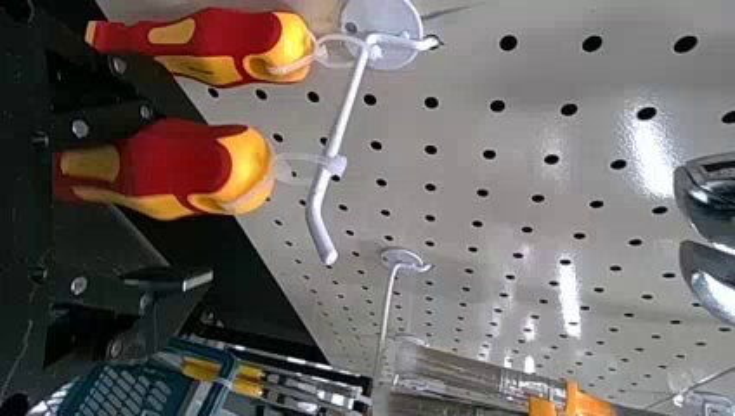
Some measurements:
How much distance separates the camera from the white hook at column 318, row 198? Reply in plain English. -> 0.102 m from the camera.
how much farther is the spot at column 349, row 260 compared to the spot at column 487, row 101
Reply in plain English. -> 0.146 m more distance.
Need to know the nearer one: the spot at column 300, row 271 or the spot at column 626, row 35. Reply in plain English. -> The spot at column 626, row 35 sits closer.
From the camera, how far is the spot at column 167, row 130? Reply in plain English. -> Close to 0.112 m.
